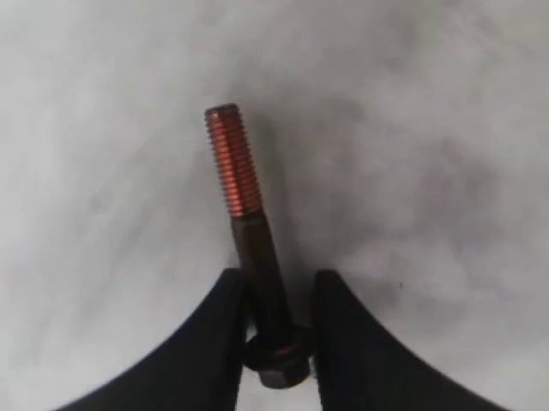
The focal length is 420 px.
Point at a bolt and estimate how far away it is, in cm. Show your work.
Location: (244, 223)
Opposite edges: (237, 107), (283, 388)
Size in the image = √((283 − 237)² + (388 − 107)²) = 285 px
Real size ≈ 6.9 cm
Depth = focal length × real size ÷ size in the image = 420 × 6.9 ÷ 285 = 10.2 cm
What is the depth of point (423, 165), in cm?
11.5
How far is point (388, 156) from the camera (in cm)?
11.5
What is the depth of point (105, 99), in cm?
11.5
